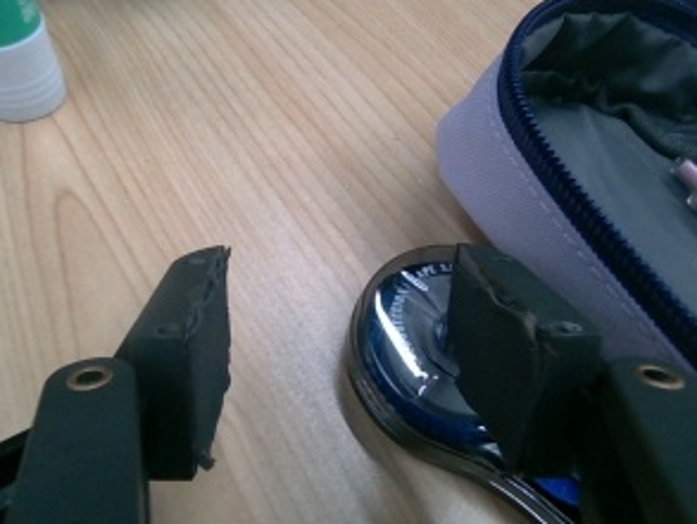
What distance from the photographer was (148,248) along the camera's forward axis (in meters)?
0.130

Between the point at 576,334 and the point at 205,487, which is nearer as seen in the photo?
the point at 576,334

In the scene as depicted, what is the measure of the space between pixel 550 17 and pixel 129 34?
141 millimetres

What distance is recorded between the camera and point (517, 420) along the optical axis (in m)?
0.076

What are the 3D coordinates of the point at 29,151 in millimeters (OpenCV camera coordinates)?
(-94, -33, 144)

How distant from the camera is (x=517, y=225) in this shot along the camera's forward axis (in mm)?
92

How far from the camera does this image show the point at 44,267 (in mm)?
123

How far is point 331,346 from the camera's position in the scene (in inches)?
4.82

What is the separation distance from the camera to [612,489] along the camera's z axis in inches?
2.63

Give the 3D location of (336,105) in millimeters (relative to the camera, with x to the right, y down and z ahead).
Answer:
(-4, -52, 173)

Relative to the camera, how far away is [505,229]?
96mm

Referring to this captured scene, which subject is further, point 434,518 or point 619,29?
point 619,29

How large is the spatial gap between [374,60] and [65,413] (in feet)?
0.551

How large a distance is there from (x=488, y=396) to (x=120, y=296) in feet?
0.286

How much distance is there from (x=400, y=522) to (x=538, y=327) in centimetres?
5.4

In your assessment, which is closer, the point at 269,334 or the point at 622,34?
the point at 269,334

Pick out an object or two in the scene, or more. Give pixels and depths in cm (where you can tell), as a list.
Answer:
- open grey zip pencil case (557, 191): 9.9 cm
- shiny blue-and-clear rounded correction-tape dispenser (403, 358)

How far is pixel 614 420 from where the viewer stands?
66mm
